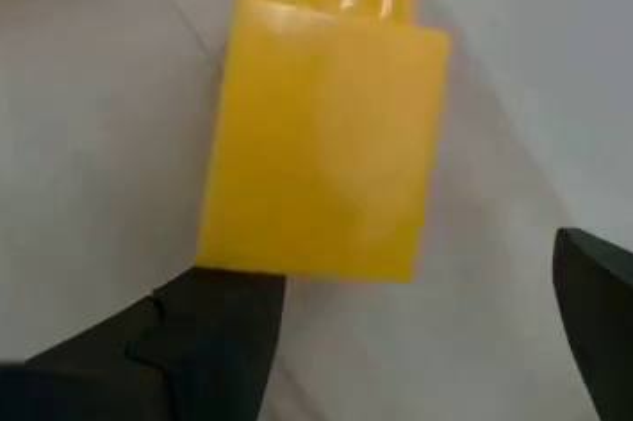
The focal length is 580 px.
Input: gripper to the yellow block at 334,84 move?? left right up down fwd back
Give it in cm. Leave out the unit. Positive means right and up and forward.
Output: [-1.5, +3.5, -1.3]
